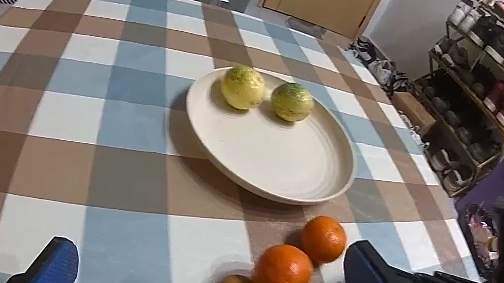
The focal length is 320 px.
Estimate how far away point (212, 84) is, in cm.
41.1
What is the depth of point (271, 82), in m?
0.451
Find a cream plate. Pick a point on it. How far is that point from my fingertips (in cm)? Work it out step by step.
Where the fingertips would meet: pixel (209, 232), depth ≈ 13.1 cm
Cream plate: pixel (295, 163), depth ≈ 37.5 cm
Forward = object depth - fingertip depth = 37.5 - 13.1 = 24.4 cm
Right of the fingertips ≈ 10.2 cm
Down from the fingertips ≈ -1.8 cm
Straight-line distance = √(forward² + right² + down²) = √(24.4² + 10.2² + (-1.8)²) = 26.5 cm
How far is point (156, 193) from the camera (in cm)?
29.1
